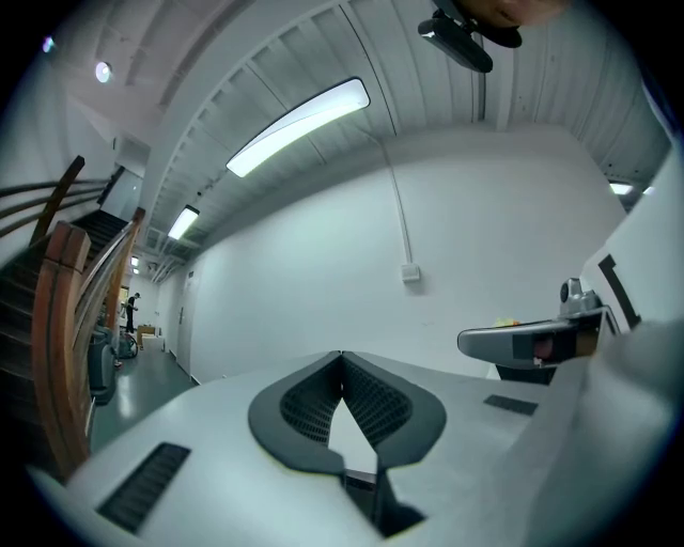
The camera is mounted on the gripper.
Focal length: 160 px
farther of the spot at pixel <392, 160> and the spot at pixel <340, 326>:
the spot at pixel <392, 160>
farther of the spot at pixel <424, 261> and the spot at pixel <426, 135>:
the spot at pixel <426, 135>
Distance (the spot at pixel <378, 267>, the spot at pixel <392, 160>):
91.9 centimetres
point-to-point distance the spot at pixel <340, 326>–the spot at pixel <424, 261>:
60.8 centimetres
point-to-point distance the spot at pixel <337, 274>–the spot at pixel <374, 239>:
32.4 centimetres
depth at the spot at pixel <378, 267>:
93.3 centimetres
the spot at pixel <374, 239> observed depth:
99.6 centimetres
